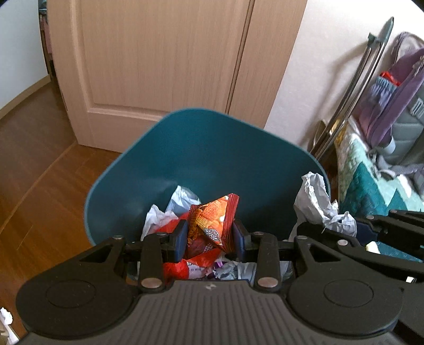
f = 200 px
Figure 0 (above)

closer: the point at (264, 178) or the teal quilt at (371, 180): the point at (264, 178)
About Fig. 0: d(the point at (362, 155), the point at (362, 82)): 208 mm
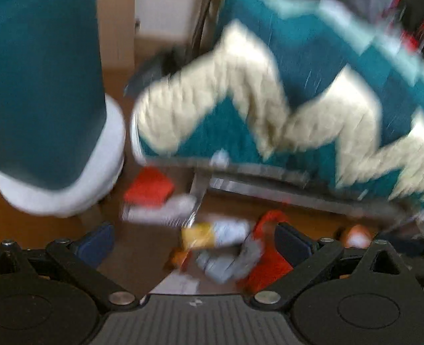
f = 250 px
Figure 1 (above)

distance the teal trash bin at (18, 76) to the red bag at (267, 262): 525 mm
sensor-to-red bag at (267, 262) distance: 502 mm
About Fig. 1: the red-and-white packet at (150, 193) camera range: 547 mm
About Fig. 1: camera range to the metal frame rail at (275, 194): 503 mm
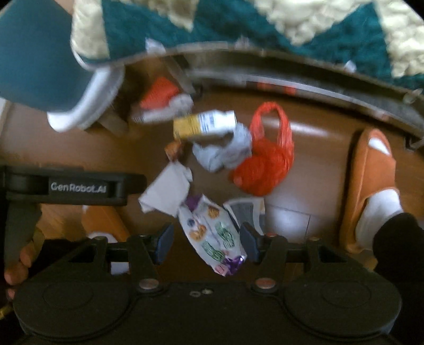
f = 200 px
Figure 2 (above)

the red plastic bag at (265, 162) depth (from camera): 383 mm
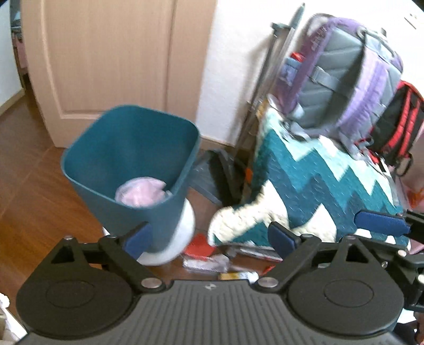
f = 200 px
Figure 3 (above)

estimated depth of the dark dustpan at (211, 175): 892 mm
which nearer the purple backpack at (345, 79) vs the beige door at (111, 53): the purple backpack
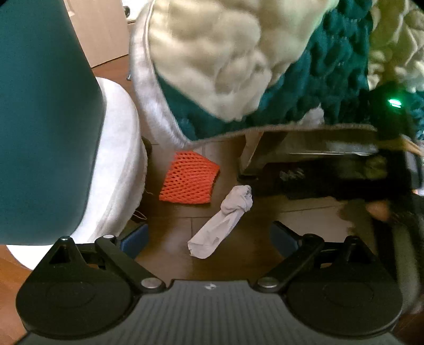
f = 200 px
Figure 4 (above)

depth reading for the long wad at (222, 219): 328 mm
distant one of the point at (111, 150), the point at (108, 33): the point at (108, 33)
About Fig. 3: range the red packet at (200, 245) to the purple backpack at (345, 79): 729 mm
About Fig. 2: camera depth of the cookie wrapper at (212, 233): 397 mm
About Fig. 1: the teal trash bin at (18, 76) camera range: 162 mm
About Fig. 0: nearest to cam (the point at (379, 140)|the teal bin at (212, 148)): the teal bin at (212, 148)
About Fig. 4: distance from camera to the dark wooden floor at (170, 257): 323 mm
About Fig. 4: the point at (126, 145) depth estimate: 191 mm
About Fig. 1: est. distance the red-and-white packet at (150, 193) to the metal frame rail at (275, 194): 267 mm
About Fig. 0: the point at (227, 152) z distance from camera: 295 mm
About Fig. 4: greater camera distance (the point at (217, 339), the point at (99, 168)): the point at (99, 168)
